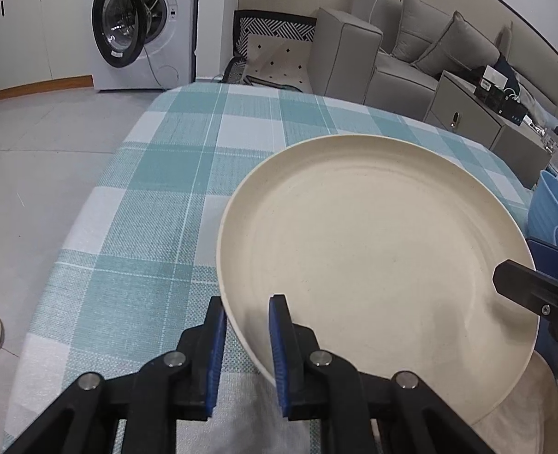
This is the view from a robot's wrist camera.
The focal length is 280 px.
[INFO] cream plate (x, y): 379,257
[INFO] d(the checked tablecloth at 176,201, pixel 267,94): 10.1 in
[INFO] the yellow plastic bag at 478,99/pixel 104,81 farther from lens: not found
